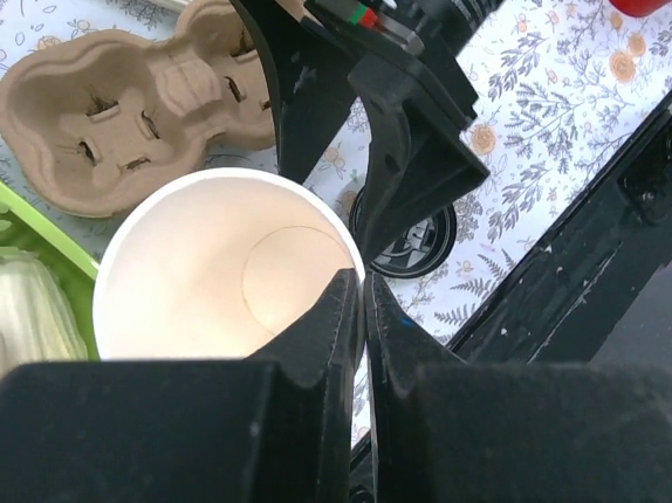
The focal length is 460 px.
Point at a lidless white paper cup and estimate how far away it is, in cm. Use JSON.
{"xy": [230, 252], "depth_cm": 18.9}
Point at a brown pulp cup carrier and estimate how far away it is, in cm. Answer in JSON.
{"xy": [112, 114], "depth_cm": 31.3}
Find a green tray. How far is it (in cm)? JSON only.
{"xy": [19, 236], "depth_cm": 27.3}
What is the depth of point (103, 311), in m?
0.145
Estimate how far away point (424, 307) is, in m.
0.412
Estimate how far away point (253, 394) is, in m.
0.033
